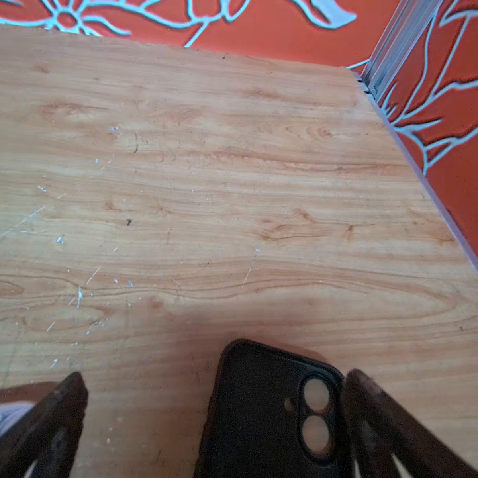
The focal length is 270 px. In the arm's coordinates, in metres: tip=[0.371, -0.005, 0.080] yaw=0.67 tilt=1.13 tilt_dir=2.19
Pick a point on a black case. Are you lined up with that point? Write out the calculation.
Black case: pixel (252, 443)
Spot straight below the gripper: (203, 409)
Offset right in the picture ≈ 0.026 m
Offset up in the picture ≈ -0.014 m
Picture right, in the arm's axes = (cos(yaw), sin(yaw)) = (cos(0.67), sin(0.67)) = (0.784, 0.621)
Picture up, in the arm's axes = (-sin(yaw), cos(yaw)) = (-0.621, 0.784)
Move = offset right × picture right + offset up × picture up = 0.026 × (0.784, 0.621) + (-0.014) × (-0.621, 0.784) = (0.029, 0.005) m
Goal = tip + move = (0.371, -0.005) + (0.029, 0.005) = (0.400, 0.000) m
Length of the move = √(0.029² + 0.005²) = 0.029 m
Lined up (within 0.02 m)? 0.029 ≥ 0.02, so no
